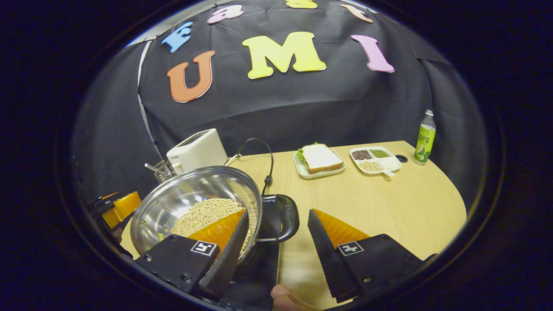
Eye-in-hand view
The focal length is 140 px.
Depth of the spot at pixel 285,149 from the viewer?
0.692 metres
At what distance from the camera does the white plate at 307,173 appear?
0.399 metres
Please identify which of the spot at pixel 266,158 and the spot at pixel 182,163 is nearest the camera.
The spot at pixel 182,163
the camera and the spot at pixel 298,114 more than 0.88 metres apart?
No
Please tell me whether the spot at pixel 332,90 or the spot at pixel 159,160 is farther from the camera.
The spot at pixel 159,160
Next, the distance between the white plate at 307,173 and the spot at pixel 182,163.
0.376 metres
